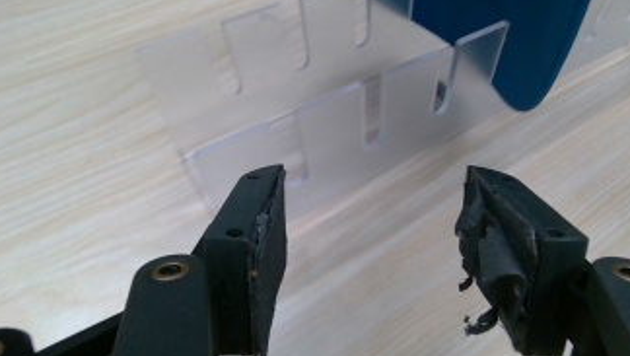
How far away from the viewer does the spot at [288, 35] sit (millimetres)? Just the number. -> 206
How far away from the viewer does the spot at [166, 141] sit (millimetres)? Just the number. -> 236
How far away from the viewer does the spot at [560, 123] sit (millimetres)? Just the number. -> 233
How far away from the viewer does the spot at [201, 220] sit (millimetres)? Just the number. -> 204
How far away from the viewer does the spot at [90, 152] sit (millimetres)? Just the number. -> 234
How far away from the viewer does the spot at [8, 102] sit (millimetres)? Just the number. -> 260
